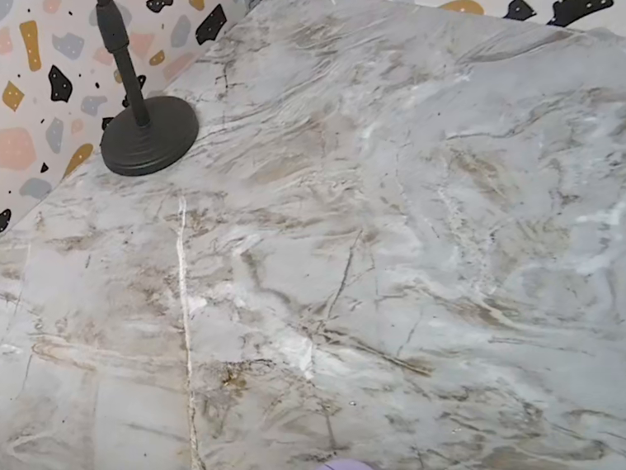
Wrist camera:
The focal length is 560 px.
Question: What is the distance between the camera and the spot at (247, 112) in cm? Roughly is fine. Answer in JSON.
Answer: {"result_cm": 65}

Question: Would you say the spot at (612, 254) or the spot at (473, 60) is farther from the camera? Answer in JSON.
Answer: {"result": "spot at (473, 60)"}

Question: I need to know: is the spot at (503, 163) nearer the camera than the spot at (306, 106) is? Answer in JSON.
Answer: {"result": true}

